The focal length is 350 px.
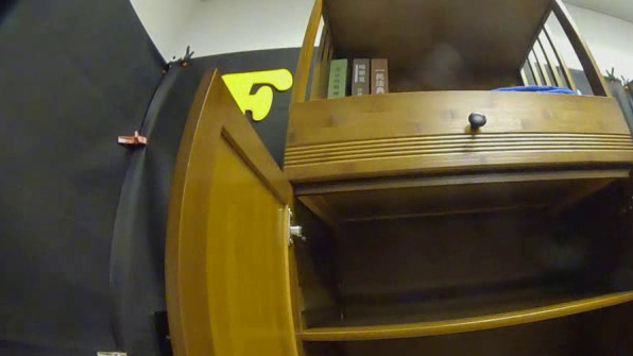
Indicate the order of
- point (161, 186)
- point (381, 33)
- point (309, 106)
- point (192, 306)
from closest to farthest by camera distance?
point (192, 306), point (309, 106), point (381, 33), point (161, 186)

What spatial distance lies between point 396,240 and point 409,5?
0.665 meters

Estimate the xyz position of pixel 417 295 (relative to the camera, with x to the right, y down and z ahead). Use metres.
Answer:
(0.221, 0.308, 0.709)

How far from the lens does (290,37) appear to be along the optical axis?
1662 mm

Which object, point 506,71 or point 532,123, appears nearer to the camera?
point 532,123

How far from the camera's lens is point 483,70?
0.929m

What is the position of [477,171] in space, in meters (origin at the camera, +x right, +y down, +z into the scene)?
(0.223, -0.013, 0.436)

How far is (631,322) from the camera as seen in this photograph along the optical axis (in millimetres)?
333

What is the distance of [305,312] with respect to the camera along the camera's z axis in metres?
0.469

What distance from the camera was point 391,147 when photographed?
1.545ft

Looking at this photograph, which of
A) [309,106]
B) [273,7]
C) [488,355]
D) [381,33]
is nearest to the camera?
[309,106]

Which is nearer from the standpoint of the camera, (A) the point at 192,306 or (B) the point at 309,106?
(A) the point at 192,306

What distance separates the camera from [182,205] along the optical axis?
0.185 meters

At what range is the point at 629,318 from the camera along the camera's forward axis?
0.340 m

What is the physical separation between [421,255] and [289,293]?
1.415 ft

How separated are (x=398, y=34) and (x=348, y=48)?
0.148 metres

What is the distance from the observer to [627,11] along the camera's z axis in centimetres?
146.7

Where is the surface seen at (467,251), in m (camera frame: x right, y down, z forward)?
(0.344, 0.193, 0.708)

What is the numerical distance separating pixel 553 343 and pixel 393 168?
2.143ft

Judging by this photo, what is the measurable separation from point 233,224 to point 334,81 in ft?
2.138

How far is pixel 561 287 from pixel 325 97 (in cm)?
77.8

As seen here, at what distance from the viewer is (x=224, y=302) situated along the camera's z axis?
8.76 inches
